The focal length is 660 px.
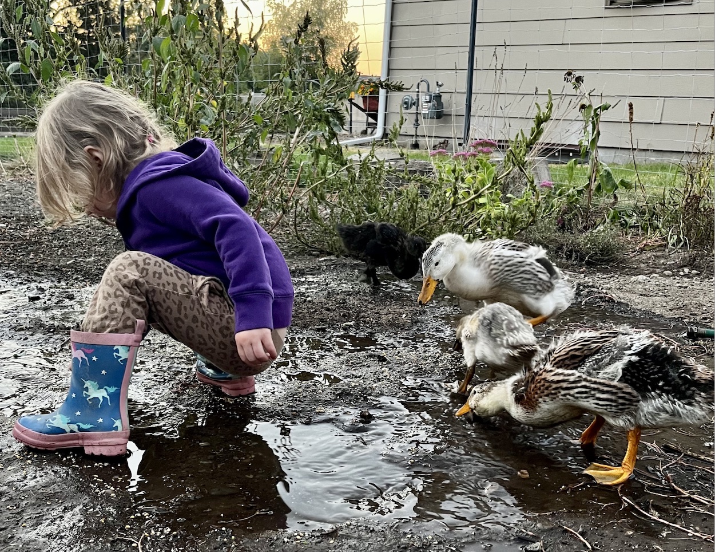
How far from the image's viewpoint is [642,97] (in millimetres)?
10719

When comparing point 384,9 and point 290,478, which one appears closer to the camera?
point 290,478

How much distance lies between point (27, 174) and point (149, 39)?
6608mm

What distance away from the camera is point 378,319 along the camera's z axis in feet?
13.9

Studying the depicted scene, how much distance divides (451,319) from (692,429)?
1745 mm

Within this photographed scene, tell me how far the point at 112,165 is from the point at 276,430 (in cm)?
126

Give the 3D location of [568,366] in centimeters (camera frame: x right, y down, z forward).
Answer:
(86, 37, 267)

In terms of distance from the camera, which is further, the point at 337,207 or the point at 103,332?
the point at 337,207

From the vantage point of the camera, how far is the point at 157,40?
395 cm

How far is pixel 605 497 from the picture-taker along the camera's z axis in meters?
2.29

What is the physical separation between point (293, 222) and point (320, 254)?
0.40 meters

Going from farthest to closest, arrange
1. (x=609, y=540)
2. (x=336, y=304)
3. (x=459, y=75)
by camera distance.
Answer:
1. (x=459, y=75)
2. (x=336, y=304)
3. (x=609, y=540)

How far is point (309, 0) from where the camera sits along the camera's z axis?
26.6 feet

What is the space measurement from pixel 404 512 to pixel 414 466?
313mm

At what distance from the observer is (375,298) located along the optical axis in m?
4.76

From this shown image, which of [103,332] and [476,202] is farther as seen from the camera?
[476,202]

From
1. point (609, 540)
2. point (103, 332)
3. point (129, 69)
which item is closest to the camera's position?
point (609, 540)

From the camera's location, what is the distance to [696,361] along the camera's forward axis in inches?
140

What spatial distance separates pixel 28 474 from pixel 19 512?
25cm

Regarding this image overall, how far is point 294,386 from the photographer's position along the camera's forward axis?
3.17 m

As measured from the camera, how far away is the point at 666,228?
6574 mm

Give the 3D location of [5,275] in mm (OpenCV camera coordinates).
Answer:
(-2654, -6, 4945)

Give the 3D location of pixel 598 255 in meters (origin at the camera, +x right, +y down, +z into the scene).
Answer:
(2.19, -0.19, 5.95)
